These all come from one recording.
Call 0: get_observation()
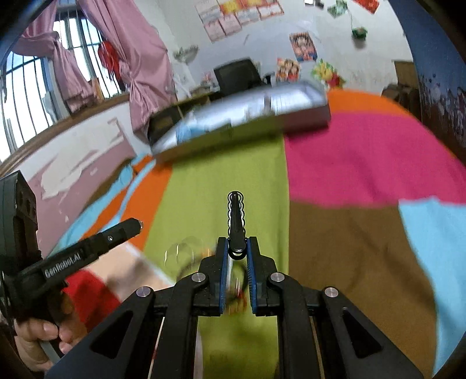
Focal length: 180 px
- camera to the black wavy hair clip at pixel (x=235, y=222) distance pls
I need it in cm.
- Around 12.5cm
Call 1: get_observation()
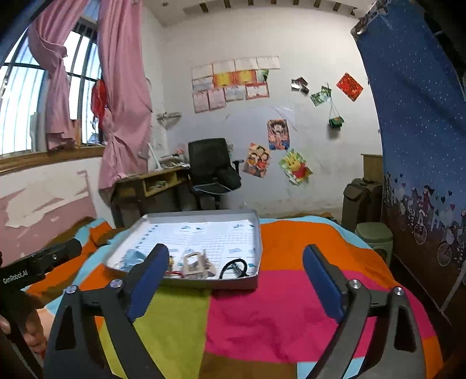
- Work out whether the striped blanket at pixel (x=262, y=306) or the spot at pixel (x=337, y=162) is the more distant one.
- The spot at pixel (x=337, y=162)
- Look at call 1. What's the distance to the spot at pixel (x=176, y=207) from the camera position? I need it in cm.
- Around 223.5cm
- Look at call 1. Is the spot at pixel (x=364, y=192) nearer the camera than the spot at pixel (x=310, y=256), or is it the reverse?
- The spot at pixel (x=310, y=256)
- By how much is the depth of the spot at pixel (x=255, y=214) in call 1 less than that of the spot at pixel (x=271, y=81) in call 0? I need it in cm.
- 120.1cm
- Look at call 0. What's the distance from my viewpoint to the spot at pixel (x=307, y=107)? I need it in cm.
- Around 20.5cm
